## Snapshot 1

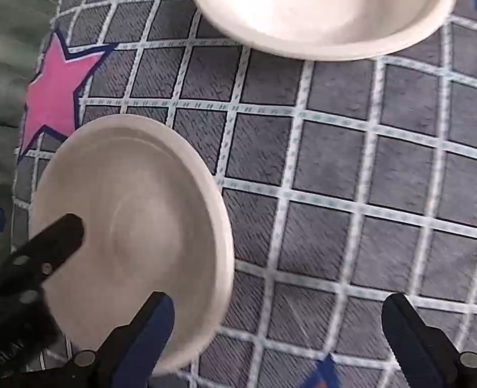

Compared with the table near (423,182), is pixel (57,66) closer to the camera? no
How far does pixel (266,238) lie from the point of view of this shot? The photo places pixel (266,238) at a depth of 15.5cm.
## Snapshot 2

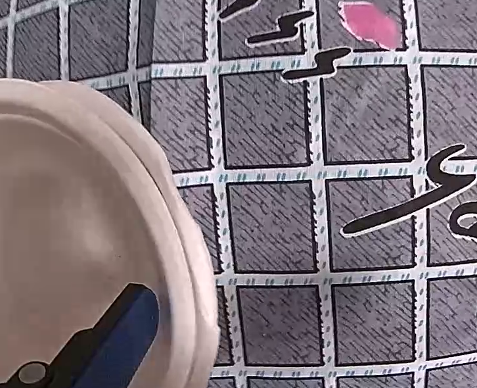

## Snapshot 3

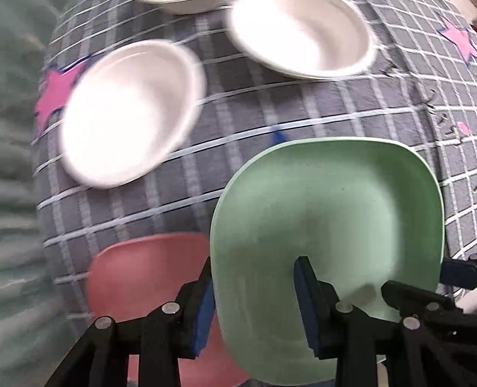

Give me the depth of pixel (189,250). Pixel (189,250) lies at roughly 16.6cm from the camera.
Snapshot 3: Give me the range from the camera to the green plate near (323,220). The z-distance from the camera to the green plate near (323,220) is 11.7cm.
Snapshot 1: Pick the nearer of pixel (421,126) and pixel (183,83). Of pixel (421,126) and pixel (183,83), the lower depth value goes to pixel (421,126).
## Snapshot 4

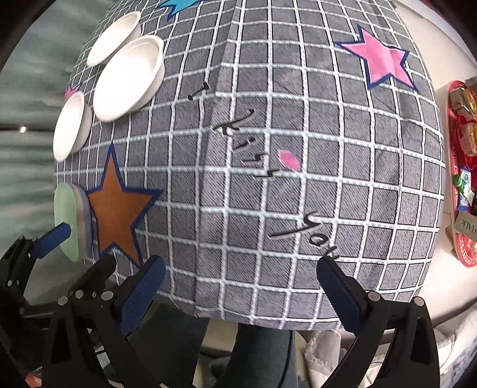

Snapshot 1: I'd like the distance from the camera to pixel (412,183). In camera coordinates, pixel (412,183) has a depth of 13.6cm.
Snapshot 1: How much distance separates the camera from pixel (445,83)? The scene depth at pixel (445,83) is 13.1cm.
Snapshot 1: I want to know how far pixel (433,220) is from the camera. From where the picture was taken, pixel (433,220) is about 13.2cm away.
